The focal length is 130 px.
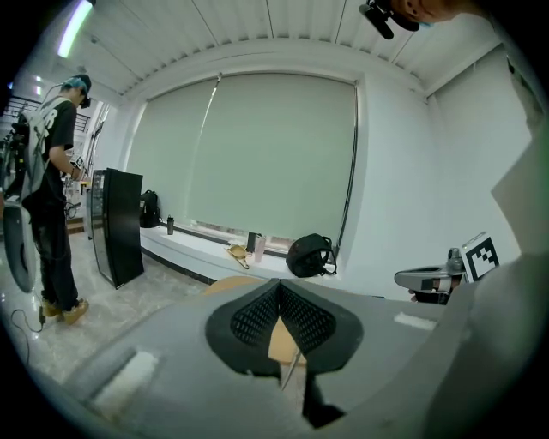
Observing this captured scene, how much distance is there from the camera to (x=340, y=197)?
1.18 meters

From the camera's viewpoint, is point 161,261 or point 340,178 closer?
point 340,178

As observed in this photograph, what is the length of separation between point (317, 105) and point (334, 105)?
191 mm

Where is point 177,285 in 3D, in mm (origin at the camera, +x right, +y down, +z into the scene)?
(-1001, 700, 1039)

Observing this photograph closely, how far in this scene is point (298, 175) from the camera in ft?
3.92

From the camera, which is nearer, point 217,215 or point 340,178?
point 340,178

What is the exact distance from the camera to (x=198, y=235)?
1.47m

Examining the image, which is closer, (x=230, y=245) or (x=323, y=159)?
(x=323, y=159)

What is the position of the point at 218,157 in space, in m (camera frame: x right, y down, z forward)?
(-0.625, -0.644, 1.251)

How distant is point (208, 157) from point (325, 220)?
1.41 meters

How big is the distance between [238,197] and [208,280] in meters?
0.94

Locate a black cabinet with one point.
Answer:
(117, 225)

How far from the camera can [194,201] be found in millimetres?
1336

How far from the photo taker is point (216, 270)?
1.17 meters

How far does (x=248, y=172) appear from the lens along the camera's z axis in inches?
48.71

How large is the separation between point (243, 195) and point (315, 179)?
28.46 inches

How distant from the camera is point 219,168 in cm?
126.3

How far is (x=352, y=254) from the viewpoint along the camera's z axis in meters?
0.99

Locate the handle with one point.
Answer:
[292, 369]
